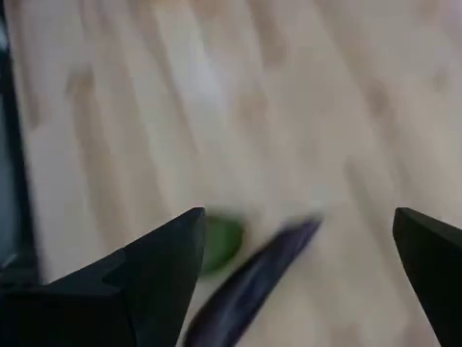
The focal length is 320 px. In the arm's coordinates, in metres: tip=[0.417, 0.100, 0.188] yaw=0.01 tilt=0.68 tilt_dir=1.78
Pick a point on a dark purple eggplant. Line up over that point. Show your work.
Dark purple eggplant: at (225, 316)
Where the gripper would land: (324, 253)
Offset right in the picture ~ -0.080 m
Offset up in the picture ~ -0.050 m
Picture right, in the arm's axes = (cos(yaw), sin(yaw)) = (cos(0.01), sin(0.01)) = (1.000, 0.010)
Picture up, in the arm's axes = (-sin(yaw), cos(yaw)) = (-0.010, 1.000)
Move = offset right * picture right + offset up * picture up = -0.080 * (1.000, 0.010) + (-0.050) * (-0.010, 1.000) = (-0.080, -0.051) m
Target = tip + move = (0.417, 0.100) + (-0.080, -0.051) = (0.337, 0.049) m
Length of the move = sqrt((-0.080)**2 + (-0.051)**2) = 0.095 m
Lined up to begin with (within 0.02 m)? 0.095 >= 0.02, so no
